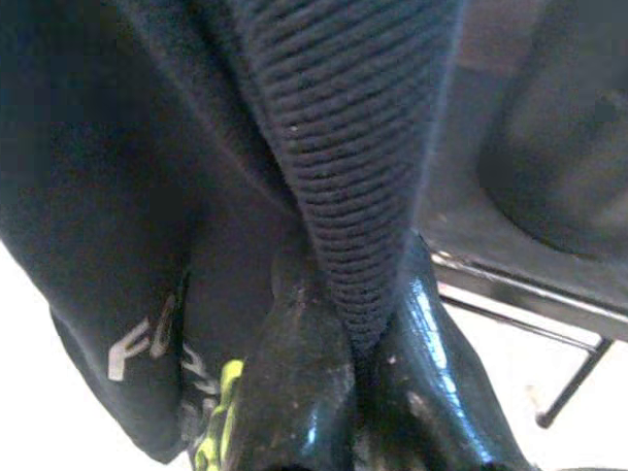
range to the spot at <453, 233>: 43.4 cm.
range to the spot at <189, 318>: 15.7 cm.
range to the spot at <586, 76>: 33.7 cm.
range to the spot at <581, 74>: 34.0 cm.
range to the spot at <405, 306>: 6.1 cm.
range to the spot at <434, 247>: 42.4 cm.
camera-to-spot at <324, 376> distance: 5.4 cm.
point-to-point distance the spot at <189, 318>–the spot at <434, 247>: 31.9 cm.
